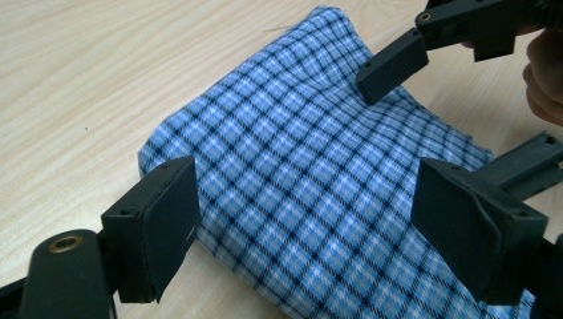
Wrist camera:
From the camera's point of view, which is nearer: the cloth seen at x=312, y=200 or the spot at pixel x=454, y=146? the cloth seen at x=312, y=200
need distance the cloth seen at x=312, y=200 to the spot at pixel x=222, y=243 around 3.9cm
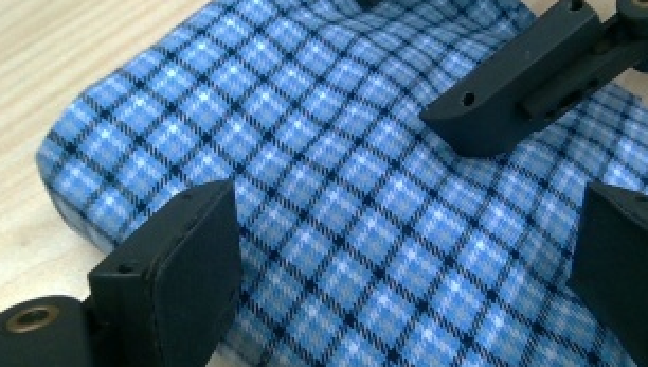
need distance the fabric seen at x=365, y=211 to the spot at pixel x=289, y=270 around 2.0cm
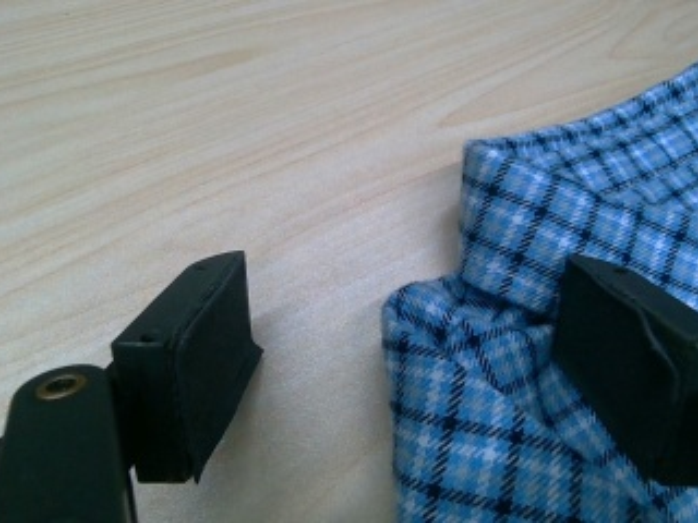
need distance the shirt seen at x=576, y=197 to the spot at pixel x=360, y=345 around 5.7cm
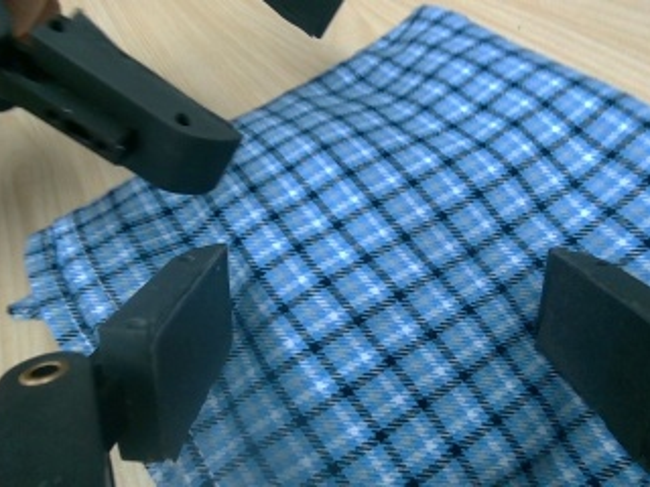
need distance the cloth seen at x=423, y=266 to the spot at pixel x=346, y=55 around 15.2cm
